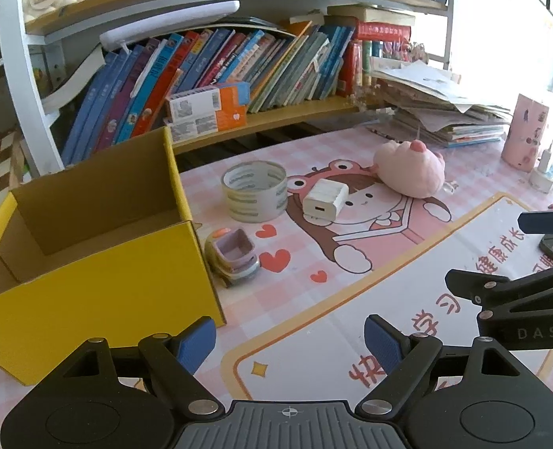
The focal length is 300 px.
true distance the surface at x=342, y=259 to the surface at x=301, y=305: 7.3 centimetres
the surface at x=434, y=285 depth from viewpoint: 26.6 centimetres
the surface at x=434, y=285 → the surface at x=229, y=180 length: 27.9 centimetres
